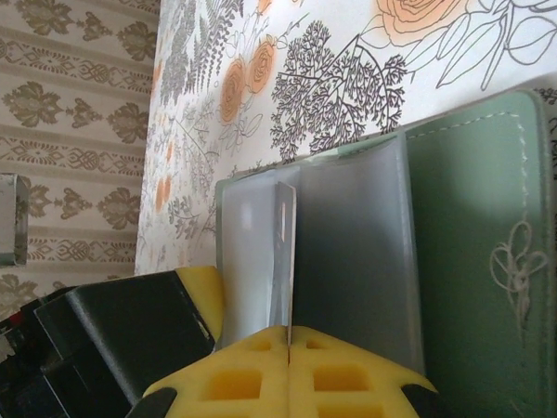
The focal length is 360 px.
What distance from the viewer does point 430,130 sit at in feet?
0.28

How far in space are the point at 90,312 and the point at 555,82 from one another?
0.15 meters

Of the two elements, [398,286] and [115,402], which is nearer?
[398,286]

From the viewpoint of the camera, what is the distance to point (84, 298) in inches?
5.02

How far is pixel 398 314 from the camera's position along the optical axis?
0.09 m

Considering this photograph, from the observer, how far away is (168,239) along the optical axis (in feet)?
1.12

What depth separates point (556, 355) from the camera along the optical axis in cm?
6.2

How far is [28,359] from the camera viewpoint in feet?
0.48

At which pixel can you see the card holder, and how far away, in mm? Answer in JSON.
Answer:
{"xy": [466, 261], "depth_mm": 77}

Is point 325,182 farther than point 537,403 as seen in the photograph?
Yes

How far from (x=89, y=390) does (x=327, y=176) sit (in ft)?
0.36

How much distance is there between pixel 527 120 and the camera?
0.07m

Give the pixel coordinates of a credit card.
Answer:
[287, 253]

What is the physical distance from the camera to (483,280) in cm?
7.3

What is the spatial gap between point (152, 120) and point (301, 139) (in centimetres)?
41.4

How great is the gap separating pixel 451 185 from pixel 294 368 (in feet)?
0.17

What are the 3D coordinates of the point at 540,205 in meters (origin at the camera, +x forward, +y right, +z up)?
(0.063, 0.047, 0.001)

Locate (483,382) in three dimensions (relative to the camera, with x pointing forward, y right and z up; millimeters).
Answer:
(72, 41, -35)

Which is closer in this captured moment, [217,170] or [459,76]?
[459,76]
